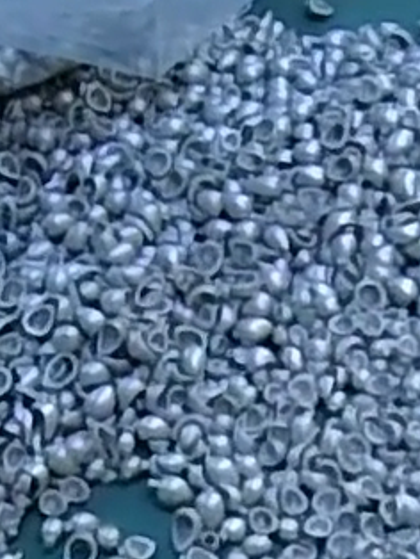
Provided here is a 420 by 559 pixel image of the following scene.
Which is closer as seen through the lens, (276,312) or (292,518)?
(292,518)

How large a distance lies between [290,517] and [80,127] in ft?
0.631

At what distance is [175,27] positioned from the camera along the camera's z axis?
484mm

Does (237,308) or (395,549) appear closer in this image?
(395,549)

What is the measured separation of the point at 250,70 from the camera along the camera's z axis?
0.467 m

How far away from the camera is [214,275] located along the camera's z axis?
1.314ft

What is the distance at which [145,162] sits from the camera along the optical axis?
0.433 m

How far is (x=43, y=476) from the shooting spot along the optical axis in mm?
349

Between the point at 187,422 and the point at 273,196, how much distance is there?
0.101 meters

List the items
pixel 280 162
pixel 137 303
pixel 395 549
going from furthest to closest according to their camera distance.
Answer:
1. pixel 280 162
2. pixel 137 303
3. pixel 395 549

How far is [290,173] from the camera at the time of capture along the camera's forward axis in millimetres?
424

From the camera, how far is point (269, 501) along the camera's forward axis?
347 millimetres

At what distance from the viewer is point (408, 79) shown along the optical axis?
0.455 m

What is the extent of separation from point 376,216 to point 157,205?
0.083 metres

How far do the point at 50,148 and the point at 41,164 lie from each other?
12 millimetres

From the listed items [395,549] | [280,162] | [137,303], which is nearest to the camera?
[395,549]

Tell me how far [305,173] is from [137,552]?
162mm

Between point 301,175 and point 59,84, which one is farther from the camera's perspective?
point 59,84

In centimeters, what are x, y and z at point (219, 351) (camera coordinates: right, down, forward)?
(0.3, 2.5, 38.7)

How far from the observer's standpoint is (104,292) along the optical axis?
38.8 centimetres

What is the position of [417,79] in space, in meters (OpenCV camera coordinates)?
(0.086, -0.084, 0.458)

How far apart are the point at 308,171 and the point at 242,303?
0.064 meters

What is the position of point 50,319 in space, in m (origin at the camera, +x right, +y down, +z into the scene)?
(-0.056, 0.014, 0.378)
